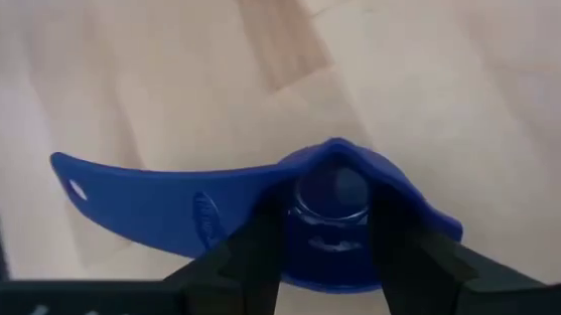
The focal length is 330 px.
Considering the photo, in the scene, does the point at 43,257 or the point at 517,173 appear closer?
the point at 517,173

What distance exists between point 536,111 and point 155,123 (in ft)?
0.49

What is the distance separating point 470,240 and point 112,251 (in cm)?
14.7

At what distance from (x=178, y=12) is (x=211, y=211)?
9.8 cm

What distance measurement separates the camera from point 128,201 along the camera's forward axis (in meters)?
0.12

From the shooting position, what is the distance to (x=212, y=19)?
0.479 feet

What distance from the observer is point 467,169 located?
0.11 meters

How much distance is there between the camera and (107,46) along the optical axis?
0.16 m

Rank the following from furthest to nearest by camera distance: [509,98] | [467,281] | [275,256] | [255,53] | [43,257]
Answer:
1. [43,257]
2. [255,53]
3. [509,98]
4. [275,256]
5. [467,281]

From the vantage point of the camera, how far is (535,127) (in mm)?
102

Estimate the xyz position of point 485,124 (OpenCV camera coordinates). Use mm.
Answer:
(70, -11, 107)

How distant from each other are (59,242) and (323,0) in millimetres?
164

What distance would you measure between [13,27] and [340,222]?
8.17 inches

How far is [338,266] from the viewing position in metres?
0.11

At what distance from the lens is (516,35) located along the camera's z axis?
0.351 feet

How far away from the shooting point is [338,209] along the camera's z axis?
0.11 metres

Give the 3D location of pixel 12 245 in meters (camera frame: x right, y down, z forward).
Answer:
(-0.136, 0.044, 0.169)

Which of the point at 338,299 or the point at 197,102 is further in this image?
the point at 197,102

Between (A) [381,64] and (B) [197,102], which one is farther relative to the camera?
(B) [197,102]

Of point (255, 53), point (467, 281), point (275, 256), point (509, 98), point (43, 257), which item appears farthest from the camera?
point (43, 257)

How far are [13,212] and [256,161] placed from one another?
13.6cm

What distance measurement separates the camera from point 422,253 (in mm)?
69

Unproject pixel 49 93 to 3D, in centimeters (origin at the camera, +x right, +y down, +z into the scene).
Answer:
(-11.9, -3.3, 17.2)
